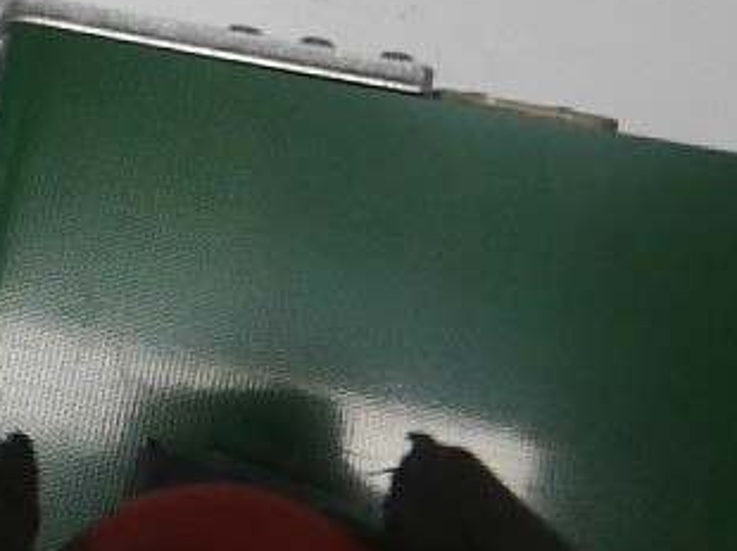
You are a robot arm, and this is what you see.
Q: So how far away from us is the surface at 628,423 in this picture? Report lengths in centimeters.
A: Its depth is about 20.5 cm.
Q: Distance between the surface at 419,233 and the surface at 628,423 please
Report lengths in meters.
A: Best guess: 0.047 m.
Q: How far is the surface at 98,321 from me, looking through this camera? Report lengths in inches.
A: Its depth is about 7.8 in.
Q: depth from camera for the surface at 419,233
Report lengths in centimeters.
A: About 20.6 cm.
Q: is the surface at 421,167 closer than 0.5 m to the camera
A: yep
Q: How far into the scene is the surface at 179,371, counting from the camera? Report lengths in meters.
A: 0.199 m or so.
